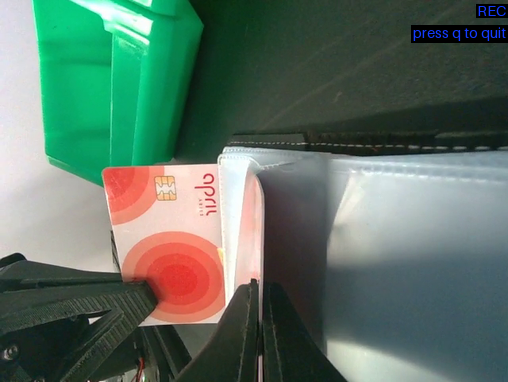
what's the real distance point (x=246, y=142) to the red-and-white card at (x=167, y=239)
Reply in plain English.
Looks like 59 millimetres.
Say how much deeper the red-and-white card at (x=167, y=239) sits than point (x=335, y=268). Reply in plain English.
The red-and-white card at (x=167, y=239) sits 60 millimetres further back.
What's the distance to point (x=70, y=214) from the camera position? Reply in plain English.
That's 606 millimetres.
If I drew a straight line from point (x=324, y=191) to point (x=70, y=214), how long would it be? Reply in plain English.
644 millimetres
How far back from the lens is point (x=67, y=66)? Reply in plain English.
Roughly 251 millimetres from the viewpoint.
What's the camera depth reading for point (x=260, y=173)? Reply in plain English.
Close to 100 millimetres.
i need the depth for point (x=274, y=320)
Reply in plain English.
Around 69 millimetres.
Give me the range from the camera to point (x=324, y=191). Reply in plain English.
About 84 millimetres.
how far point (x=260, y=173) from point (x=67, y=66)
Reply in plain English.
Best guess: 236 millimetres.
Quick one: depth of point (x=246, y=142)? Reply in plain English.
Estimated at 133 millimetres.
